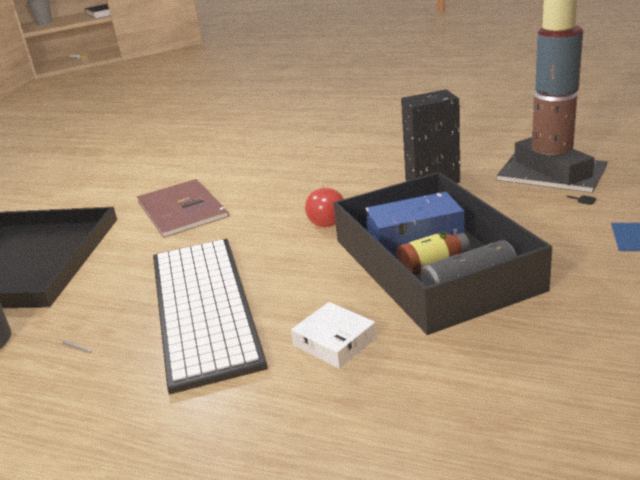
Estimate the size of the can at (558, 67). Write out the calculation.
Physical size ≈ 10.9 cm
Opposite edges: (557, 96), (560, 32)
Size in pixels = √((560 − 557)² + (96 − 32)²) = 64 px
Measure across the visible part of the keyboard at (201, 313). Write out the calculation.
Physical size ≈ 12.9 cm
Opposite edges: (160, 324), (247, 303)
Size in pixels = √((247 − 160)² + (324 − 303)²) = 89 px
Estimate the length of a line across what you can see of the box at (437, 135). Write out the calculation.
Physical size ≈ 10.2 cm
Opposite edges: (403, 136), (459, 135)
Size in pixels = √((459 − 403)² + (136 − 135)²) = 56 px
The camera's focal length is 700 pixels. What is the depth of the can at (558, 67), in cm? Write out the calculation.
Distance = focal length × physical size ÷ size in pixels = 700 × 10.9 ÷ 64 = 119.2 cm
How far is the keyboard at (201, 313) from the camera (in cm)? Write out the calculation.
Distance = focal length × physical size ÷ size in pixels = 700 × 12.9 ÷ 89 = 101.5 cm
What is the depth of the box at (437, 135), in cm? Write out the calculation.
Distance = focal length × physical size ÷ size in pixels = 700 × 10.2 ÷ 56 = 127.5 cm
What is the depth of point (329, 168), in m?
1.45
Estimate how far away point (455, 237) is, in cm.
106.6
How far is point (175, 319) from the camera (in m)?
1.01
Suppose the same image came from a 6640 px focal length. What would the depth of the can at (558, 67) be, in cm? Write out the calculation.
Distance = focal length × physical size ÷ size in pixels = 6640 × 10.9 ÷ 64 = 1130.9 cm
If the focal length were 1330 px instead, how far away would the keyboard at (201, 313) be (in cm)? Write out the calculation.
Distance = focal length × physical size ÷ size in pixels = 1330 × 12.9 ÷ 89 = 192.8 cm
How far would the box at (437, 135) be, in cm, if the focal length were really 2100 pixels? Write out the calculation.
Distance = focal length × physical size ÷ size in pixels = 2100 × 10.2 ÷ 56 = 382.5 cm
